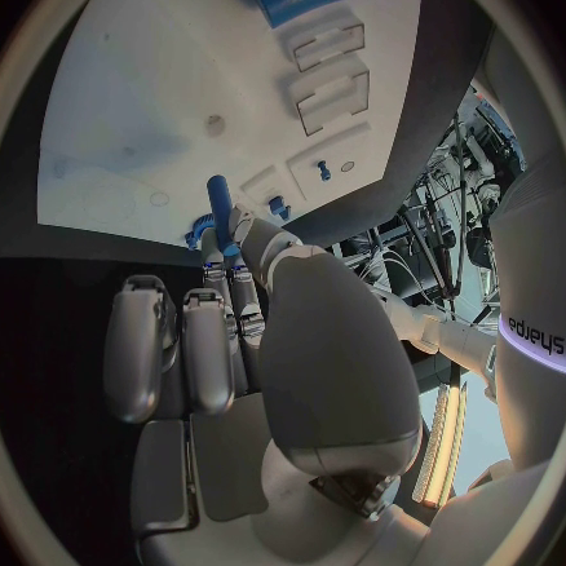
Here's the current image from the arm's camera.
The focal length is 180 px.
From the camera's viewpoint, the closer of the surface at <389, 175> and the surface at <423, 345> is the surface at <389, 175>.
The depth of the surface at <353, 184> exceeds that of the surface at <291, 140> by 4.7 inches.
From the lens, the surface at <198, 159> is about 5.9 inches away.
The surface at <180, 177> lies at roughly 6.2 inches from the camera.
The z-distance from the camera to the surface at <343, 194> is 12.6 inches.
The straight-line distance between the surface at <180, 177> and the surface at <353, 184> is 11.1 inches.
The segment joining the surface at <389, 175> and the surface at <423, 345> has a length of 14.4 inches.
